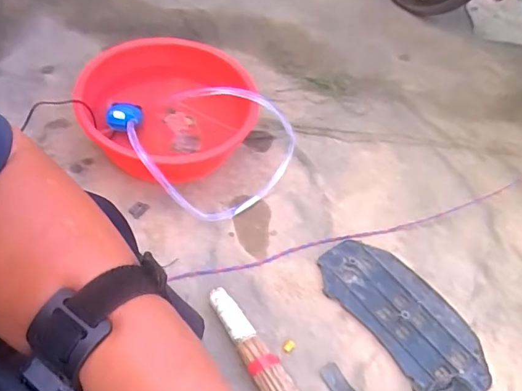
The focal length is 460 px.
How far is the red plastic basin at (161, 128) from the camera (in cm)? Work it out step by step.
Edges: (73, 110), (259, 110)
Physical size ~ 42.0 cm
Size in the image = 259 - 73 = 186 px
Depth = focal length * physical size / size in the image = 460 * 42.0 / 186 = 103.9 cm
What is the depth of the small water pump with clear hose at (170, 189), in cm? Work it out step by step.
Edges: (109, 126), (292, 126)
Physical size ~ 40.8 cm
Size in the image = 292 - 109 = 183 px
Depth = focal length * physical size / size in the image = 460 * 40.8 / 183 = 102.6 cm
